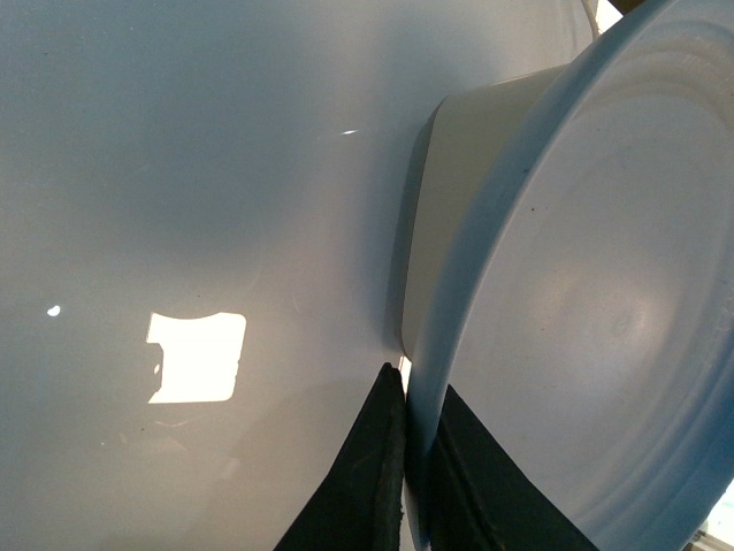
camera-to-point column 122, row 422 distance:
28.7 cm
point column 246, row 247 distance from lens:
32.4 cm
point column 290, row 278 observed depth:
34.5 cm
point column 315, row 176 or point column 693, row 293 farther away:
point column 315, row 176
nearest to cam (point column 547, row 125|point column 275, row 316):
point column 547, row 125
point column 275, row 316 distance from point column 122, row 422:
12.0 cm
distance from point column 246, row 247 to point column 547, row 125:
27.2 cm
